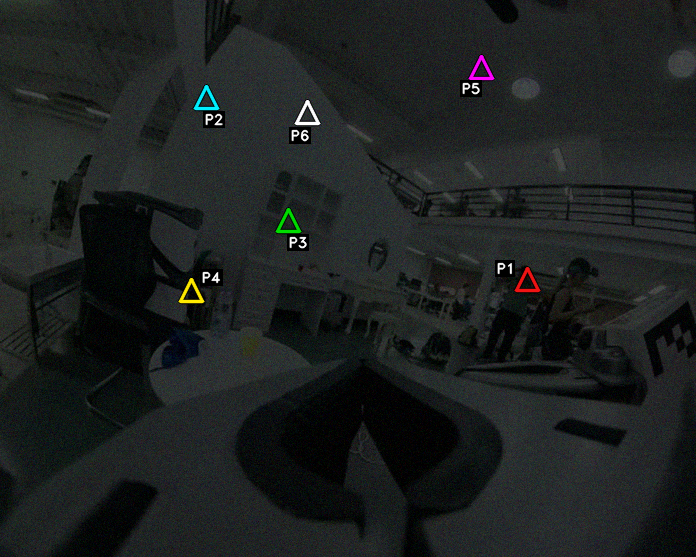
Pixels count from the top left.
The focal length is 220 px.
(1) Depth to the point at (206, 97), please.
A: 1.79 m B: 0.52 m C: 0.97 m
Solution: A
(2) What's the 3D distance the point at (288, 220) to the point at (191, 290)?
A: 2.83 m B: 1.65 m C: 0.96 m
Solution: B
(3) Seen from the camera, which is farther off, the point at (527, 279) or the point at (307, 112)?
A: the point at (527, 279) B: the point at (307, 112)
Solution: A
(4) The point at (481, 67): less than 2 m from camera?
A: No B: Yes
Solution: A
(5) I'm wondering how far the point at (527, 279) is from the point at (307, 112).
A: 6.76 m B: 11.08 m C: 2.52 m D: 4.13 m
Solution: D
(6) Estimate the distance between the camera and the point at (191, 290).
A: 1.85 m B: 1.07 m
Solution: B
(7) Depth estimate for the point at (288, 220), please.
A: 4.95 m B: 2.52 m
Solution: B
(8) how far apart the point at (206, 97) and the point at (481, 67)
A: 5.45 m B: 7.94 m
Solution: A
